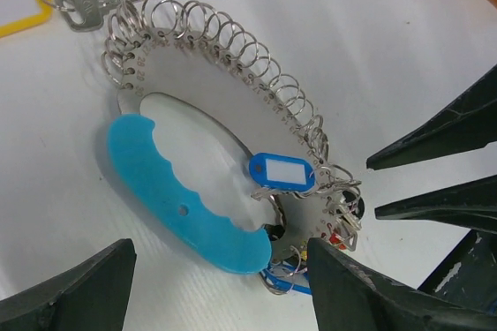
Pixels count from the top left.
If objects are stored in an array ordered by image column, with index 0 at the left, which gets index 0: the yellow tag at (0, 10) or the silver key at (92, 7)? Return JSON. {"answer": "the yellow tag"}
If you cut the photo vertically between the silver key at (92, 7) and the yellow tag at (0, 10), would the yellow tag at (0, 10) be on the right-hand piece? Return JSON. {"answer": "no"}
